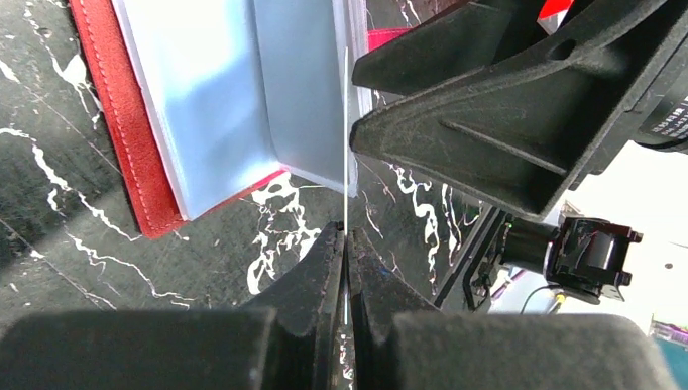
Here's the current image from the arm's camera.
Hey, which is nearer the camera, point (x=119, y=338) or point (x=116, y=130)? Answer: point (x=119, y=338)
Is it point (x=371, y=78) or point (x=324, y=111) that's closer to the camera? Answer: point (x=324, y=111)
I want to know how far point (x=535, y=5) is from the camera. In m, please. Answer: roughly 0.190 m
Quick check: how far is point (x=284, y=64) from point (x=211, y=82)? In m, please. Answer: roughly 0.032 m
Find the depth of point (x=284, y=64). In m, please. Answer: roughly 0.185 m
